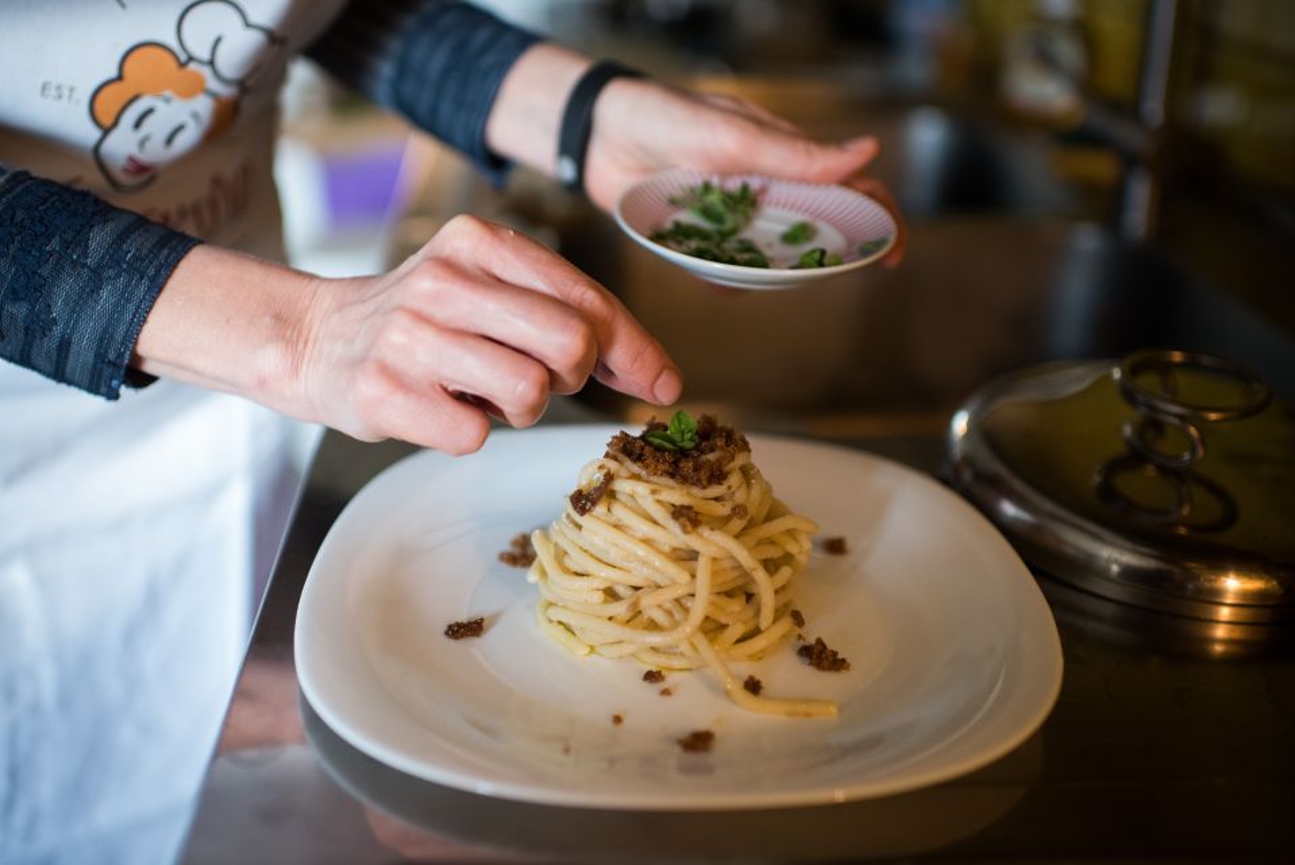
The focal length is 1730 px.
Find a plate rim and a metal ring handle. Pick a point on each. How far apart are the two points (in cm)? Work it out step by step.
Plate rim: pixel (715, 798), depth: about 53.2 cm
Metal ring handle: pixel (1183, 407), depth: about 66.8 cm
Difference in the image plane: about 22.3 cm
Depth difference = 66.8 - 53.2 = 13.6 cm
Distance = sqrt(difference in the image plane^2 + depth difference^2) = sqrt(22.3^2 + 13.6^2) = 26.1 cm
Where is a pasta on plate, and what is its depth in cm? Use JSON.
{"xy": [675, 558], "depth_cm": 65.2}
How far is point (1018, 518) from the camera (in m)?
0.668
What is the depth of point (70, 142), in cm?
71.4
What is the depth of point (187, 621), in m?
0.840
